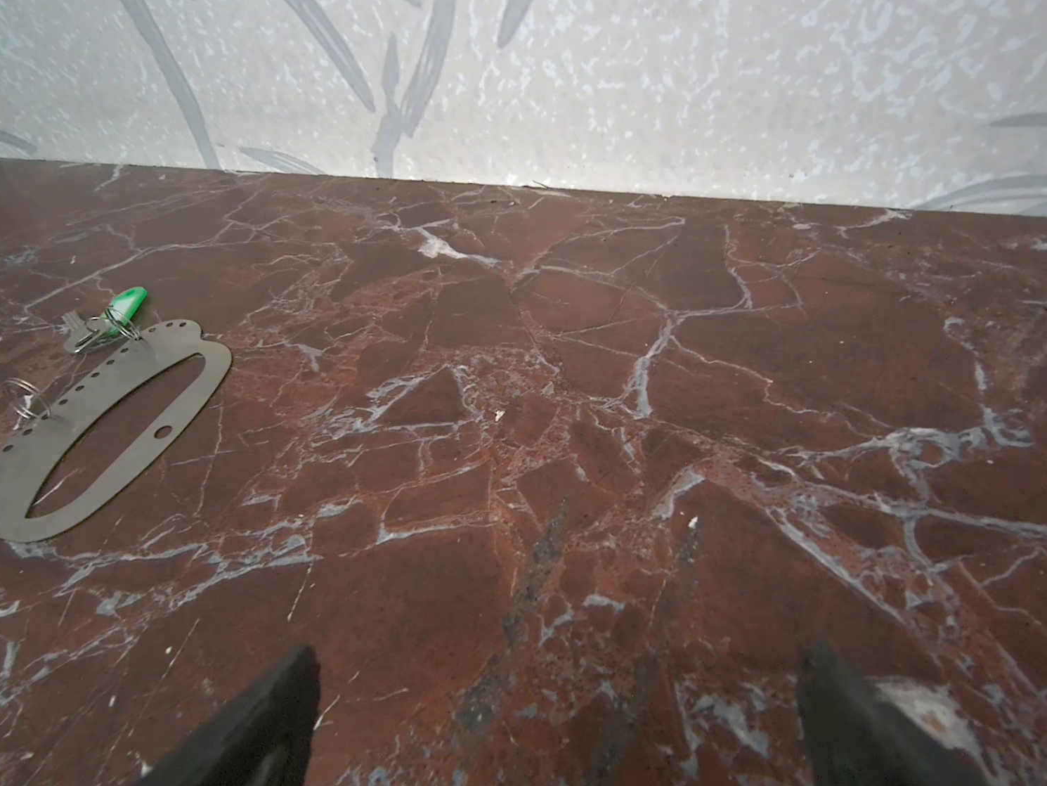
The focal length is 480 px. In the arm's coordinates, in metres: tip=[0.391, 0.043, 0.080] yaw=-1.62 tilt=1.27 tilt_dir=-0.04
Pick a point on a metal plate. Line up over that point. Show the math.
Metal plate: pixel (14, 476)
Going straight down, the gripper lands at: (559, 756)
Gap right in the picture ≈ -0.259 m
Gap up in the picture ≈ 0.108 m
Picture right, in the arm's axes = (cos(yaw), sin(yaw)) = (cos(-1.62), sin(-1.62)) = (-0.049, -0.999)
Picture up, in the arm's axes = (-sin(yaw), cos(yaw)) = (0.999, -0.049)
Move = gap right × picture right + gap up × picture up = -0.259 × (-0.049, -0.999) + 0.108 × (0.999, -0.049) = (0.121, 0.253) m
New position = tip + move = (0.391, 0.043) + (0.121, 0.253) = (0.512, 0.296) m
Distance to move = √(0.121² + 0.253²) = 0.280 m
Already lined up (within 0.02 m)? 0.280 ≥ 0.02, so no
